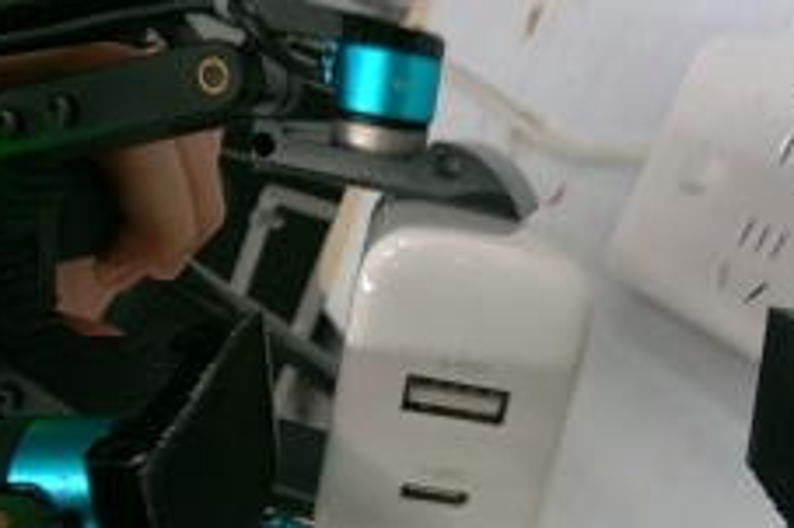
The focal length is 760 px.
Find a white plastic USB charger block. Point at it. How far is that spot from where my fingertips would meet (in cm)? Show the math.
Where the fingertips would meet: pixel (499, 421), depth ≈ 11.2 cm
White plastic USB charger block: pixel (470, 312), depth ≈ 8.8 cm
Ahead = object depth - fingertip depth = 8.8 - 11.2 = -2.4 cm
Right of the fingertips ≈ -0.5 cm
Down from the fingertips ≈ -1.4 cm
Distance = √(ahead² + right² + down²) = √((-2.4)² + (-0.5)² + (-1.4)²) = 2.8 cm
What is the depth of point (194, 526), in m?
0.077
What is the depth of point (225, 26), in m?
0.117
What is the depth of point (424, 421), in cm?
9.3
